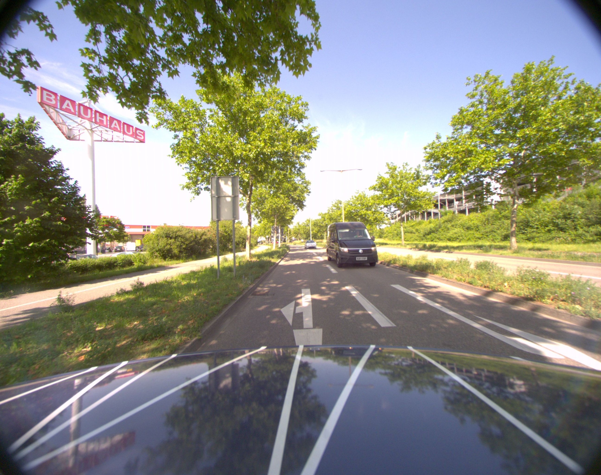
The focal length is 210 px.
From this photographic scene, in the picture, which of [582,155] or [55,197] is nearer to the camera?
[55,197]

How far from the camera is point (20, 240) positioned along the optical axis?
22.9ft

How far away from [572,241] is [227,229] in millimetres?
37781

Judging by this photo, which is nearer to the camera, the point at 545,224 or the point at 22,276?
the point at 22,276

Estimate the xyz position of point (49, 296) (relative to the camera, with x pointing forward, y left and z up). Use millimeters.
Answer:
(7268, 8696, -1951)

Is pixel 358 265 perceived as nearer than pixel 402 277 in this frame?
No

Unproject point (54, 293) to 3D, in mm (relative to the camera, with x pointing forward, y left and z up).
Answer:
(7683, 9013, -1960)

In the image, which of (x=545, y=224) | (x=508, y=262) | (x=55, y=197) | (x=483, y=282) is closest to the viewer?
(x=483, y=282)

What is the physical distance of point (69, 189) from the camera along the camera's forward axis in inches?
354

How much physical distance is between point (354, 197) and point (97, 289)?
44.8 metres

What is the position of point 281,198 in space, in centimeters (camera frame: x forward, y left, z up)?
(2508, 238, 487)

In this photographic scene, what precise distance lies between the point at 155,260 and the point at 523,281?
19.6m

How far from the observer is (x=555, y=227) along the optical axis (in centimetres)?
2222

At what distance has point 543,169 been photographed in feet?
42.3

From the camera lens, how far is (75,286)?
29.0 feet

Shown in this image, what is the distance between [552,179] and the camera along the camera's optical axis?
13.1 m

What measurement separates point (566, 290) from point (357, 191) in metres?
44.1

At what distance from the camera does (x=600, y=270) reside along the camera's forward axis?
8.79 meters

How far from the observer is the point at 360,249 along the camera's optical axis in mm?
11464

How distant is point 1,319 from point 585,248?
30.1 meters

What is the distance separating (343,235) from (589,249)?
18352 millimetres

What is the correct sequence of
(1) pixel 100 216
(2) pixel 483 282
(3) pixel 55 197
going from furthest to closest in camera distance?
(1) pixel 100 216, (3) pixel 55 197, (2) pixel 483 282

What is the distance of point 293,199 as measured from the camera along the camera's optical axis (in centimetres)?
3045
